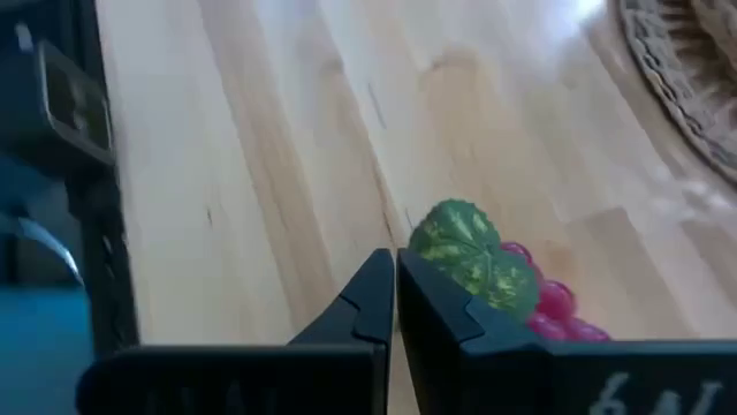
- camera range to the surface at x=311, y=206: 20.5 cm
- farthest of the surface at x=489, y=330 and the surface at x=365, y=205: the surface at x=365, y=205
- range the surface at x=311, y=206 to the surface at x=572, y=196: 15.1 cm
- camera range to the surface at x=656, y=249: 21.2 cm
